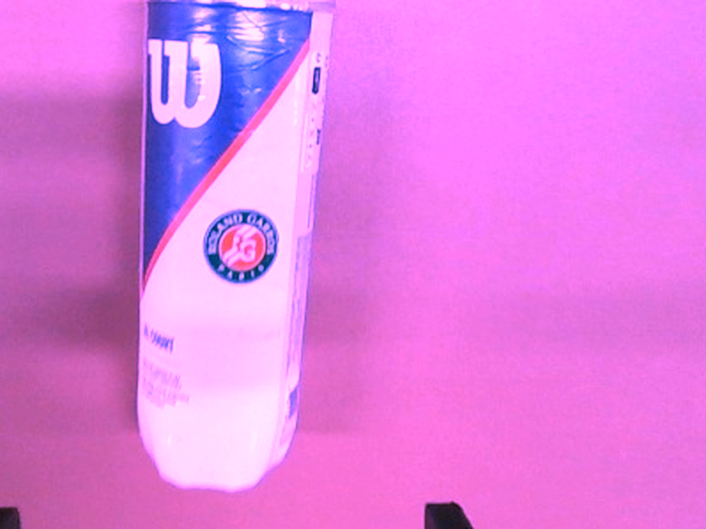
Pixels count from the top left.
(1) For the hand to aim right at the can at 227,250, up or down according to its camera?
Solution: up
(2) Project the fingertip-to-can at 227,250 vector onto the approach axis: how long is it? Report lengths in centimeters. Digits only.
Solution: 11.0
